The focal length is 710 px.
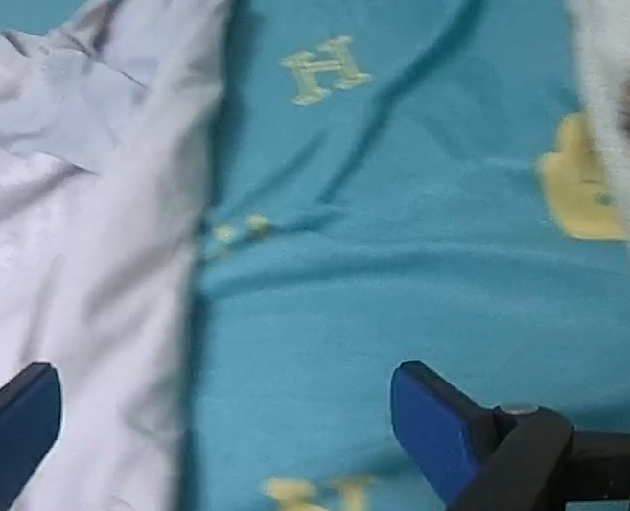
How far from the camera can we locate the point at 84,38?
48.1cm

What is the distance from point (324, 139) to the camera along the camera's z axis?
1.164 feet

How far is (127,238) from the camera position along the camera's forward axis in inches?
13.48

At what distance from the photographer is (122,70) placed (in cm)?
42.5

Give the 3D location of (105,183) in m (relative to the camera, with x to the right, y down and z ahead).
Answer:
(-0.111, -0.038, 0.365)

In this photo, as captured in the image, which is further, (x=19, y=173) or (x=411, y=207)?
(x=19, y=173)

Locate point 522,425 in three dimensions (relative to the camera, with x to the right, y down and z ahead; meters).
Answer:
(0.029, 0.024, 0.094)

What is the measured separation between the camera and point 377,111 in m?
0.35

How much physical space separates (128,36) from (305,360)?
26.4 centimetres

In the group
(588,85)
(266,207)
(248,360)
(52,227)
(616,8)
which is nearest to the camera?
(616,8)

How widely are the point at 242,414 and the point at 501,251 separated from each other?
0.13 m

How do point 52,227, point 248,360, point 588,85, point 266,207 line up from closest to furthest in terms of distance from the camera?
point 588,85 → point 248,360 → point 266,207 → point 52,227

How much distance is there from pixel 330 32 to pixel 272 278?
0.18 meters

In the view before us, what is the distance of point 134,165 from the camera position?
0.36m

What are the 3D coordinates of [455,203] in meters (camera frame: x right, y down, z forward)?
(0.062, -0.022, 0.306)

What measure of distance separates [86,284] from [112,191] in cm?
5.6

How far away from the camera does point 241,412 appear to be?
0.966 ft

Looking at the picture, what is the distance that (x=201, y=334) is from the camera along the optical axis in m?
0.33

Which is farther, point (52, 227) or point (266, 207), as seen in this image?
point (52, 227)

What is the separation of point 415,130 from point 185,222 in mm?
123

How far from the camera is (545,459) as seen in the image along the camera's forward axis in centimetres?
8.3

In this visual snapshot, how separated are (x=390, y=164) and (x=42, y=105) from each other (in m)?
0.26

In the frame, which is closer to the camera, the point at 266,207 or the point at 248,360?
the point at 248,360
